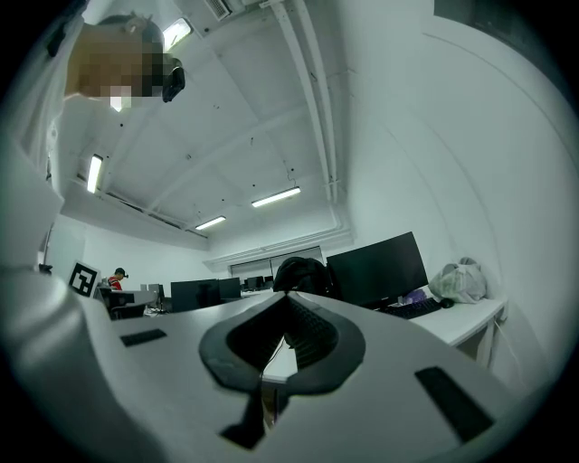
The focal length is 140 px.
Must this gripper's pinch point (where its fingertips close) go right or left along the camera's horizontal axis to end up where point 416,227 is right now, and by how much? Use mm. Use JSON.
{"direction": "right", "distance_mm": 1033}

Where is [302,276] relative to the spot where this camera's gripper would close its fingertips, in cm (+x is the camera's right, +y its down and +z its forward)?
(7.2, 18.7, 56.5)

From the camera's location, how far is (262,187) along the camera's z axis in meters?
3.28

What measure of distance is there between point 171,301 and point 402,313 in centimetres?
201.1

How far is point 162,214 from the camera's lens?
3210 mm

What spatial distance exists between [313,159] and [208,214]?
343.3 cm

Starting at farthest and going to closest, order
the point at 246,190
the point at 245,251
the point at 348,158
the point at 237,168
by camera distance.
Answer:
the point at 245,251, the point at 246,190, the point at 237,168, the point at 348,158

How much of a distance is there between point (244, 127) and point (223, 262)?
427.2cm

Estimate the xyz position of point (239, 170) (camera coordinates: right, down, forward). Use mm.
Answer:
(-1055, -1226, 2628)

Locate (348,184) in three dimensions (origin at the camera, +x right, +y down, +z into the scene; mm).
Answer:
(1246, -937, 2688)

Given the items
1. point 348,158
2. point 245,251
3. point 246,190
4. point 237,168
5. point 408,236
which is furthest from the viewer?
point 245,251

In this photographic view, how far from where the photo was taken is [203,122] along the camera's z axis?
152.8 centimetres

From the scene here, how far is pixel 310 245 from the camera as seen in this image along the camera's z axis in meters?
3.88

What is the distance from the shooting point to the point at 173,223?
3.83m

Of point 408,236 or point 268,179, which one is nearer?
point 408,236

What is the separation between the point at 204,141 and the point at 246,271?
4.07 metres

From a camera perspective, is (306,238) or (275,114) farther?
(306,238)

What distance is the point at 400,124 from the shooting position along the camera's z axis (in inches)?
25.52

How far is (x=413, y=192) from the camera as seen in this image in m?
0.80

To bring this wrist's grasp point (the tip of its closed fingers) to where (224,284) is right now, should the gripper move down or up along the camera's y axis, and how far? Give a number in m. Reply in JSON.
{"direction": "down", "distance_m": 0.546}

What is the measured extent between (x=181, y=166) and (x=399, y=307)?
11.810ft

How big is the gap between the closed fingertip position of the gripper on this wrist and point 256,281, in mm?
4546

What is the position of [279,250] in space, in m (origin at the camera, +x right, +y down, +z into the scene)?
(-0.323, 0.655, 4.049)

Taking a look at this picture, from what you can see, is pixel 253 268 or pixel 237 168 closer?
pixel 237 168

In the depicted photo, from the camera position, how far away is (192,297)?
111.2 centimetres

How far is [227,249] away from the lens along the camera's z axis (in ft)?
14.96

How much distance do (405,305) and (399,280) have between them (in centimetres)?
17.9
